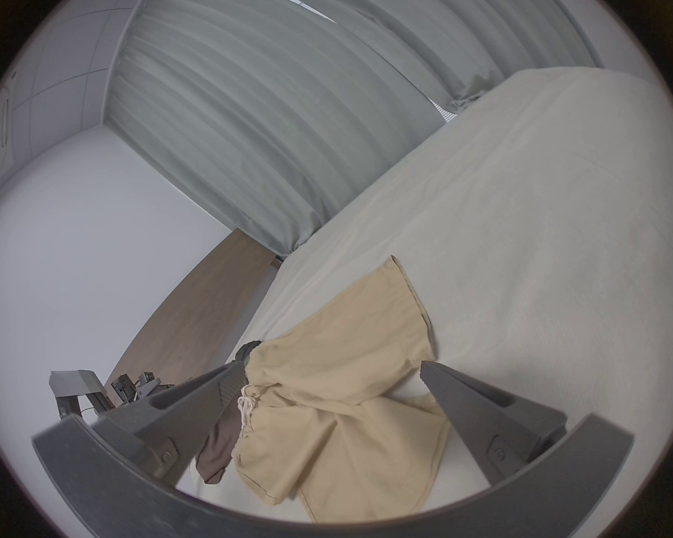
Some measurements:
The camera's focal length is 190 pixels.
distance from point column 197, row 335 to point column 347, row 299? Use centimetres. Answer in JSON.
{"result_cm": 93.6}
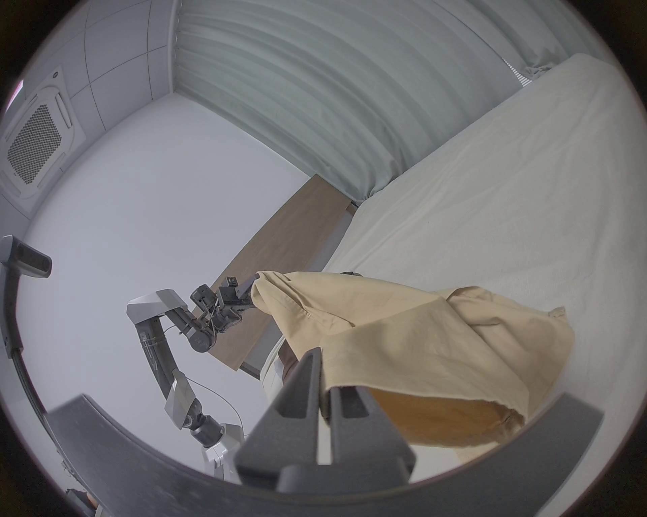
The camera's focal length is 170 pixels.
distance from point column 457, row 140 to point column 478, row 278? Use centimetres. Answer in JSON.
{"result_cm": 84.3}
